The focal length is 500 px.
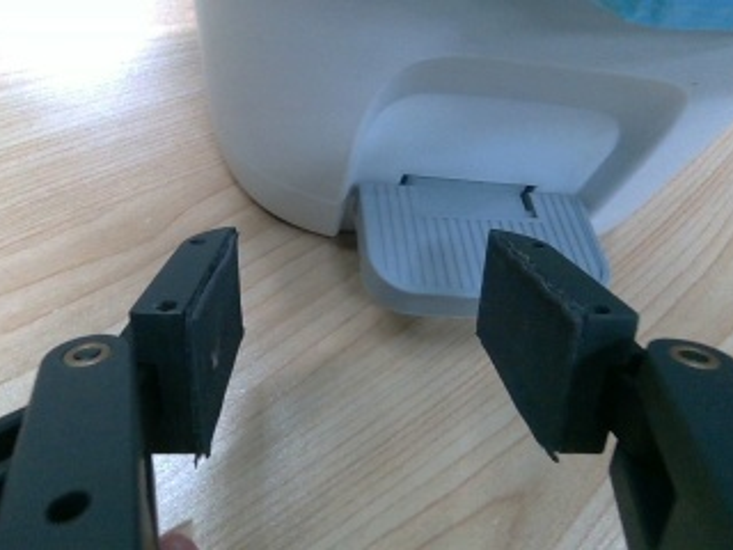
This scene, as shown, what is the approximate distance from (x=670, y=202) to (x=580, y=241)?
0.097 meters

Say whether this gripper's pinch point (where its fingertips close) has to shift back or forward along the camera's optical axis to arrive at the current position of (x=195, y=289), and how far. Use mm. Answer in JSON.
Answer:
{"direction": "back", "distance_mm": 33}

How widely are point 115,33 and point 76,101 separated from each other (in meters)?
0.046

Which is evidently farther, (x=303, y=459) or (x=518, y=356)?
(x=303, y=459)

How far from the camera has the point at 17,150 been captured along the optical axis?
0.533ft

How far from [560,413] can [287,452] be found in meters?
0.073

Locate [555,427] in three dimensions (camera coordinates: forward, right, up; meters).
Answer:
(0.084, 0.031, -0.025)

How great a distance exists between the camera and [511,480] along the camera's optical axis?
135 millimetres

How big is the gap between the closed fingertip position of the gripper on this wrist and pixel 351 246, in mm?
56

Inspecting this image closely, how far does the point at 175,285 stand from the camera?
80 millimetres

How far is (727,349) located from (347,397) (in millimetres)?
130

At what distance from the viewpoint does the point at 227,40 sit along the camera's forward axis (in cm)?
11.7

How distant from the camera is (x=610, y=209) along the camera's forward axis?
0.160m

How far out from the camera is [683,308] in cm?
18.0

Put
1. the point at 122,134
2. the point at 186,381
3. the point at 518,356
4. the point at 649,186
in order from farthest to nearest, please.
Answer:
1. the point at 122,134
2. the point at 649,186
3. the point at 518,356
4. the point at 186,381

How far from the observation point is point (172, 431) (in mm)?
78

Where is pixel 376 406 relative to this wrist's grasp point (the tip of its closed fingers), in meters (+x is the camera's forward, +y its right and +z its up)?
(0.027, 0.001, -0.035)

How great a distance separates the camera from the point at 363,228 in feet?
0.453

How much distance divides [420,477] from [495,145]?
91mm

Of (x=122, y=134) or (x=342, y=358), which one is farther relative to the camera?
(x=122, y=134)

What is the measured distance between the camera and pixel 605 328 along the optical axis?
76 millimetres

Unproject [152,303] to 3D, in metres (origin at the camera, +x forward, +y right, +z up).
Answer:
(0.074, -0.033, -0.004)

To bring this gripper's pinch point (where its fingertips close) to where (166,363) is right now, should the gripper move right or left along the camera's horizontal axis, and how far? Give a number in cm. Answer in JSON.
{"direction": "left", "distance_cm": 3.2}

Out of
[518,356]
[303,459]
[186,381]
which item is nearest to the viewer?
[186,381]

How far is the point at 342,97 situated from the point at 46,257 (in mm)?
102

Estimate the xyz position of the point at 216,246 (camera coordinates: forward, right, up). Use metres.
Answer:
(0.095, -0.029, 0.006)
